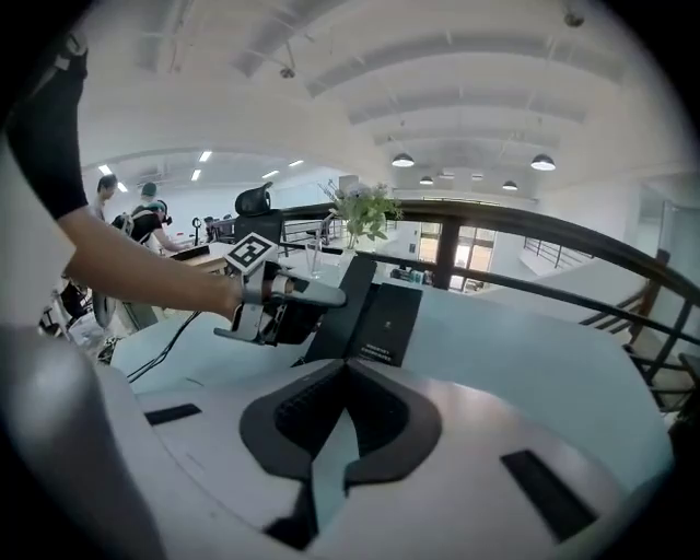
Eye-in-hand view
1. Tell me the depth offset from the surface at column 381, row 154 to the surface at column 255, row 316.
Roughly -4.47 metres.
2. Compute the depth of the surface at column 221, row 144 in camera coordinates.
Roughly 2.22 metres.
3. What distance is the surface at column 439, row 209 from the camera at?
Roughly 0.48 metres.
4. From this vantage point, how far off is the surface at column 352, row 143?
Roughly 3.92 metres.
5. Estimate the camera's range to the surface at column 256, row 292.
Roughly 0.20 metres.
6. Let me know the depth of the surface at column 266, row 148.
Roughly 2.82 metres.
